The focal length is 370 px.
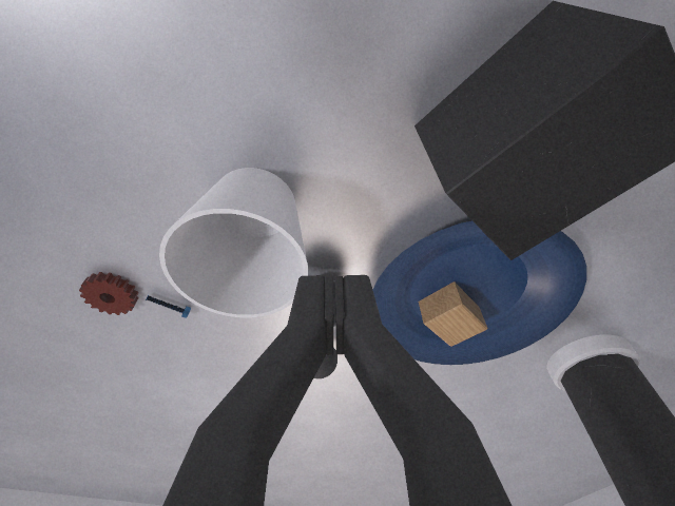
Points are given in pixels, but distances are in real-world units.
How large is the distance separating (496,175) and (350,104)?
0.11m

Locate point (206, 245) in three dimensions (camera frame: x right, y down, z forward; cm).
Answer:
(-9.7, -0.6, 27.2)

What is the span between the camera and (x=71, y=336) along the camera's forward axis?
39.4cm

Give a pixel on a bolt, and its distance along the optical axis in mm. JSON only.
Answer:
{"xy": [171, 306], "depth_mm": 355}

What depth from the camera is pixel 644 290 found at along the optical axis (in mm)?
358

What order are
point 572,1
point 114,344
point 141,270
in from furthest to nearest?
point 114,344 > point 141,270 > point 572,1

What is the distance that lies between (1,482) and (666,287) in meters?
1.03

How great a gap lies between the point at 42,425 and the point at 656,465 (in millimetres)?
720

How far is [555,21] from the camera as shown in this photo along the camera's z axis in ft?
0.63

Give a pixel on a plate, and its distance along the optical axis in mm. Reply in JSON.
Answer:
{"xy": [490, 283], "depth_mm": 344}

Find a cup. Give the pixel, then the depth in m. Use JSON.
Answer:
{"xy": [237, 247], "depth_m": 0.294}

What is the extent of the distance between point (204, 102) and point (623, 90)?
226 millimetres

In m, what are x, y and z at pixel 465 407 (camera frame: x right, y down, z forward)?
(0.174, 0.210, 0.500)

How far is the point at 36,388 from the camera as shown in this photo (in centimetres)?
45.8

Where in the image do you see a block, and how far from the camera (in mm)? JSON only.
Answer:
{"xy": [451, 314], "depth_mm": 326}

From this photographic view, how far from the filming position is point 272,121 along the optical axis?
9.81 inches

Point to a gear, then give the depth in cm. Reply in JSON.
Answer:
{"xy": [109, 293], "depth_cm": 33.8}

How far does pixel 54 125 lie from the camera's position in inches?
9.82

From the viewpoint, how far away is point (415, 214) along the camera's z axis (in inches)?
11.75

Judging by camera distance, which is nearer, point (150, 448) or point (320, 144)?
point (320, 144)

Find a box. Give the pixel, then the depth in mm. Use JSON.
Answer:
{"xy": [555, 123], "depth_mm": 160}

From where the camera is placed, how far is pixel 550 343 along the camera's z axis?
41.0 centimetres

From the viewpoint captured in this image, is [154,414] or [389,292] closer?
[389,292]
